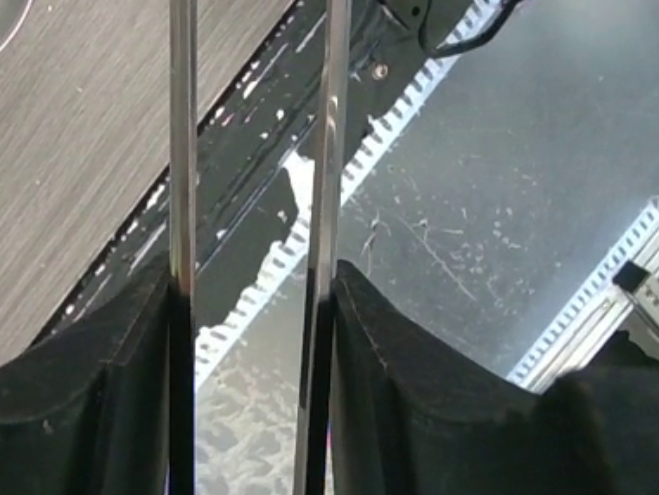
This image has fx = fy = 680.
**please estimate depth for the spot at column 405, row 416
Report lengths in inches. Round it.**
3 in, roughly.

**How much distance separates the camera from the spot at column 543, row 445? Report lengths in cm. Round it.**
Somewhere near 5 cm.

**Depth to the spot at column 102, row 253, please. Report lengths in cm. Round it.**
39 cm, roughly.

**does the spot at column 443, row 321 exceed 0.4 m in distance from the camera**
yes

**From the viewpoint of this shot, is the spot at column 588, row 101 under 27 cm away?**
no

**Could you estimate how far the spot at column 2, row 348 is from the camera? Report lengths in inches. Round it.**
Looks like 15 in.

